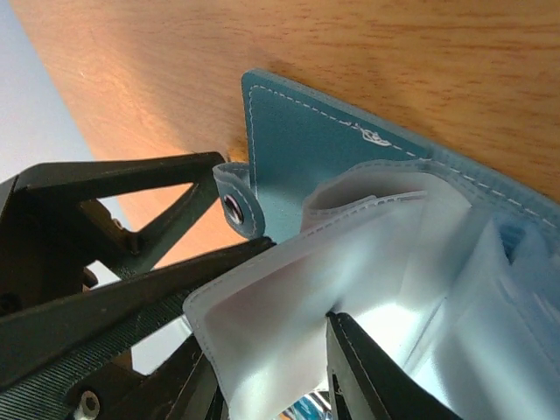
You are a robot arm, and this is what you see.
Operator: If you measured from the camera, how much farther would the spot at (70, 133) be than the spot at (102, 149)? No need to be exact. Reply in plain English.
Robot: Looks like 131 mm.
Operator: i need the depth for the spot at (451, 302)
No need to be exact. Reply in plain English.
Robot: Its depth is about 84 mm.
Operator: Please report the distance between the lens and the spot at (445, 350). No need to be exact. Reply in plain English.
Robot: Looks like 89 mm.
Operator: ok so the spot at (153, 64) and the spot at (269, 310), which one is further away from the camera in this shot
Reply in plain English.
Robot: The spot at (153, 64), it's more distant.
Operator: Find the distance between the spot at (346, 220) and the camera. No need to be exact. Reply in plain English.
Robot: 78 mm from the camera.
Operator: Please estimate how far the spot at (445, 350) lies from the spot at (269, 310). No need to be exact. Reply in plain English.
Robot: That's roughly 49 mm.
